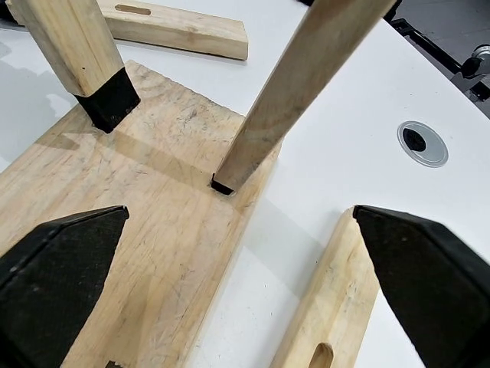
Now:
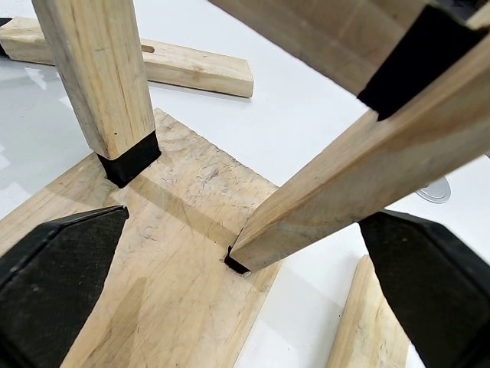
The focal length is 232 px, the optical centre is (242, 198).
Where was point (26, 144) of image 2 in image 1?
[32, 101]
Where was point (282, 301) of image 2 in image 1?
[262, 246]
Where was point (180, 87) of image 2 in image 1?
[176, 50]
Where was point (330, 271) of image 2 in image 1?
[312, 223]
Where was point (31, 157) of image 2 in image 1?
[36, 112]
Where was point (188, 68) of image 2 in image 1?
[182, 29]
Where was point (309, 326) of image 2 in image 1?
[287, 269]
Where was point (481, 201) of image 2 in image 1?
[480, 166]
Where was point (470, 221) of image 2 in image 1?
[465, 186]
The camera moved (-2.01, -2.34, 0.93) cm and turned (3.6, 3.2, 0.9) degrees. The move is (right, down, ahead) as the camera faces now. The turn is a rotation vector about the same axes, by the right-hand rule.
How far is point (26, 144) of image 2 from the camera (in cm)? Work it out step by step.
Same point in image 1: (32, 101)
Lens distortion: small
Corrected for the turn = (32, 101) rotated by (-3.6, -3.2, -0.9) degrees = (11, 116)
Disparity in y = 116 - 144 = -28 px
Pixels from centre = 116 - 198 = -82 px
Depth = (focal length · move down - pixels from centre · move ahead) / disparity = (232 · (-2.34) - (-82) · 0.93) / (-28) = (-542.88 - (-76.26)) / (-28) = -466.62 / (-28) = 16.7 cm
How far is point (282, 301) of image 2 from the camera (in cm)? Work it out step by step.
Same point in image 1: (262, 246)
Lens distortion: small
Corrected for the turn = (262, 246) rotated by (-3.6, -3.2, -0.9) degrees = (250, 261)
Disparity in y = 261 - 301 = -40 px
Pixels from centre = 261 - 198 = 63 px
Depth = (focal length · move down - pixels from centre · move ahead) / disparity = (232 · (-2.34) - 63 · 0.93) / (-40) = (-542.88 - 58.59) / (-40) = -601.47 / (-40) = 15.0 cm
